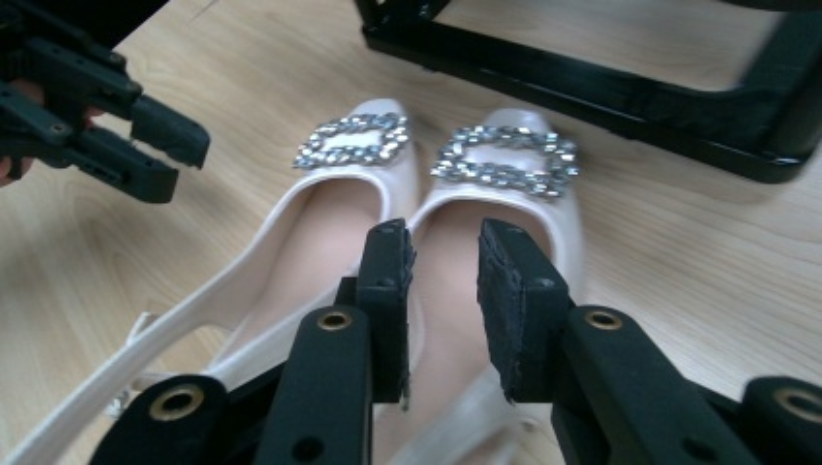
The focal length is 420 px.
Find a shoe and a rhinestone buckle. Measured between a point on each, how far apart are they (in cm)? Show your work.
Shoe: at (355, 190), depth ~ 23.5 cm
Rhinestone buckle: at (543, 183), depth ~ 16.5 cm
Difference in the image plane ~ 8.3 cm
Depth difference = 23.5 - 16.5 = 7.0 cm
Distance = sqrt(difference in the image plane**2 + depth difference**2) = sqrt(8.3**2 + 7.0**2) = 10.9 cm
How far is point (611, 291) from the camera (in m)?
0.178
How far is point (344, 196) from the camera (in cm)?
23.6
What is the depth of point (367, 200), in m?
0.232
